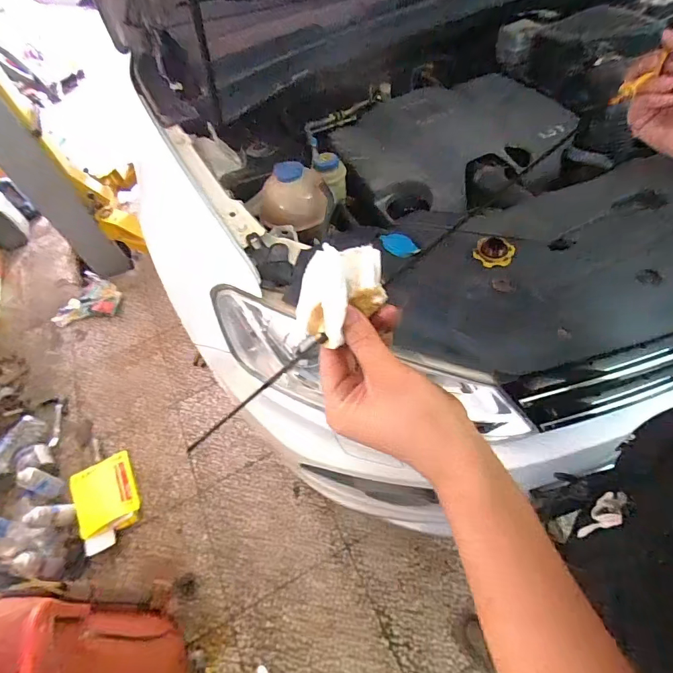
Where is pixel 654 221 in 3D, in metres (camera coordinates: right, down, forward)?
(0.541, -0.199, 0.684)

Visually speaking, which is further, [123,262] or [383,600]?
[123,262]

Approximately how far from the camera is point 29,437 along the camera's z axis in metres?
1.667

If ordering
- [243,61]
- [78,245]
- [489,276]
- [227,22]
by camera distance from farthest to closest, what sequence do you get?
[78,245] > [227,22] > [243,61] > [489,276]

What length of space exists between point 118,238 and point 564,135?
1934mm

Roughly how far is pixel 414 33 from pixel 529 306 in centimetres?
87.2

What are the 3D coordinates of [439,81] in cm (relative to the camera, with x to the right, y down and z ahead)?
(33.2, -82.6, 125.6)

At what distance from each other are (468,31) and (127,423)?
5.917 feet

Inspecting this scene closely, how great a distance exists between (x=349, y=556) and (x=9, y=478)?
1323 millimetres

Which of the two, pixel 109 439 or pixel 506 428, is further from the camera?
pixel 109 439

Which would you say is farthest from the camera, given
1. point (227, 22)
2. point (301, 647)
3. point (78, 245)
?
point (78, 245)

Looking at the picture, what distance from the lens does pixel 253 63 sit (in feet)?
3.166

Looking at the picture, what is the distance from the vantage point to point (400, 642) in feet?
4.037

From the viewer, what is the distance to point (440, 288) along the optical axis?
671 mm

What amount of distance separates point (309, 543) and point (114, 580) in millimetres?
639

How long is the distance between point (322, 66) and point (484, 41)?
49.5cm

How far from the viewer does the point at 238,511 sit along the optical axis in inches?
57.59

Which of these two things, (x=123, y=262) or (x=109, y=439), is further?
(x=123, y=262)

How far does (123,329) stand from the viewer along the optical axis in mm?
1983

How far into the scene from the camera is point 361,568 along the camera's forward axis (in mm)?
1331

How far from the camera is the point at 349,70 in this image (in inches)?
43.77

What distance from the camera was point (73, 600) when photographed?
937mm

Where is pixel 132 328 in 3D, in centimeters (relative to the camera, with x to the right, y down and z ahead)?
(-96.8, -5.0, 197.8)
